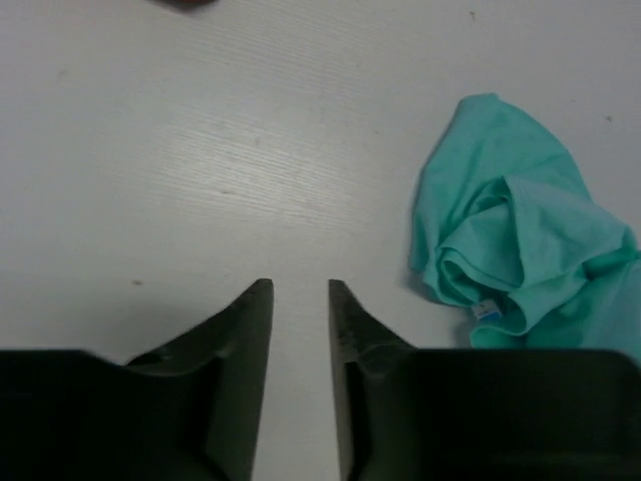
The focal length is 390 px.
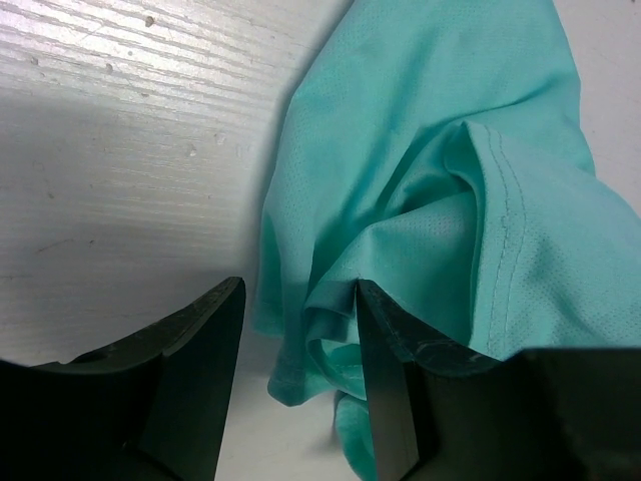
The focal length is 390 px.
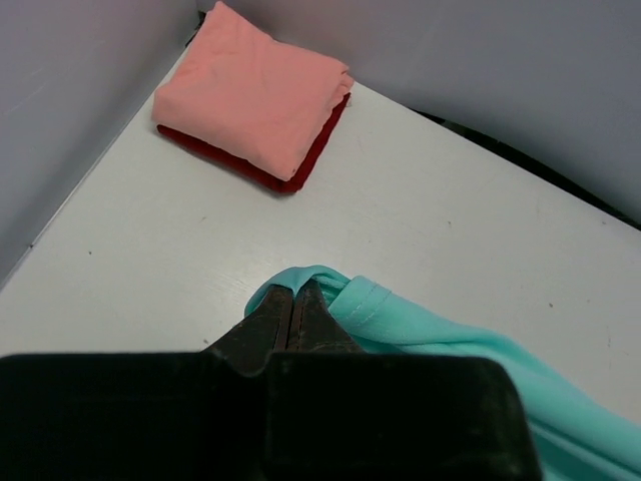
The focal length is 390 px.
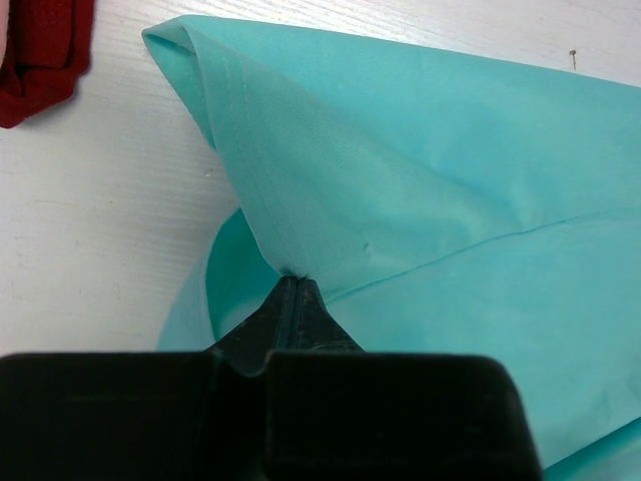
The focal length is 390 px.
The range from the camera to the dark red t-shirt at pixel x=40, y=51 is 161 mm.
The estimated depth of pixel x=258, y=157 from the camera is 190 mm.
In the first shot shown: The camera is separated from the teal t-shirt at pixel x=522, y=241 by 320 mm.
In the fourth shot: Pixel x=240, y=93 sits 181 mm from the camera.
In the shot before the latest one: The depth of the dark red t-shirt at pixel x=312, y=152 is 600 mm.
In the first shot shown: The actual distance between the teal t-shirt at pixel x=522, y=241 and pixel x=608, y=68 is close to 283 mm.
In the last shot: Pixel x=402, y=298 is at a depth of 230 mm.
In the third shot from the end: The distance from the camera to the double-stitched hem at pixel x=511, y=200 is 151 mm.
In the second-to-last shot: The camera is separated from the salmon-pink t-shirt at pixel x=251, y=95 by 543 mm.
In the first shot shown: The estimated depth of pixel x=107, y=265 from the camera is 308 mm.
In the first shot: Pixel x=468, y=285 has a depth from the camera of 357 mm.
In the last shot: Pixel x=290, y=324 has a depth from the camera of 99 mm.
